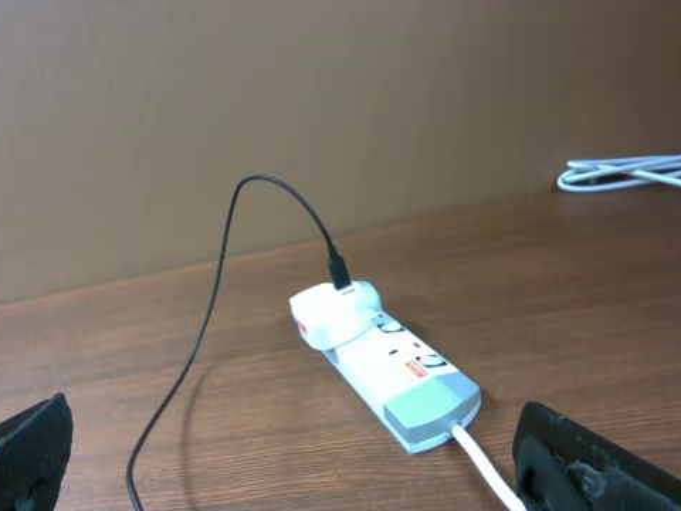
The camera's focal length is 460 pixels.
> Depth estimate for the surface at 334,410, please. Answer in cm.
It's 34.7cm away.
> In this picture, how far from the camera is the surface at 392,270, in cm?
52.3cm or so.
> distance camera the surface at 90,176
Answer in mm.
The surface at 90,176 sits about 572mm away.
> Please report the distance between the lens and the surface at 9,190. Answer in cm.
About 57.0cm from the camera.
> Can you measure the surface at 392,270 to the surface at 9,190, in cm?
It's about 51.2cm.
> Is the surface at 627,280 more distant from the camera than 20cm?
yes
